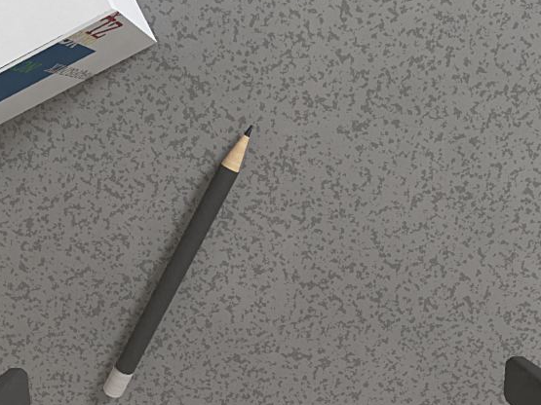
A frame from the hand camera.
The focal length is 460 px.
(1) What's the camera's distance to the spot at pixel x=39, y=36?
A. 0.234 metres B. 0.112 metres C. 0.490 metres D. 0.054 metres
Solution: B
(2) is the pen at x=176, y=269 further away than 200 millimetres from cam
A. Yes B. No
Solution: B
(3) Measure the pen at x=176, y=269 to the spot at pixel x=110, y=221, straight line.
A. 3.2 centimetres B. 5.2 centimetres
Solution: A
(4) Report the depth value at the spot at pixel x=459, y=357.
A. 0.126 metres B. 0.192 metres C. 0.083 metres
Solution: B
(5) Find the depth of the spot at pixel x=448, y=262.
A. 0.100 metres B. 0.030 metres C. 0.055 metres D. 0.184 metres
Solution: D
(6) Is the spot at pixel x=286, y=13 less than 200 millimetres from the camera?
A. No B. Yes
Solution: B
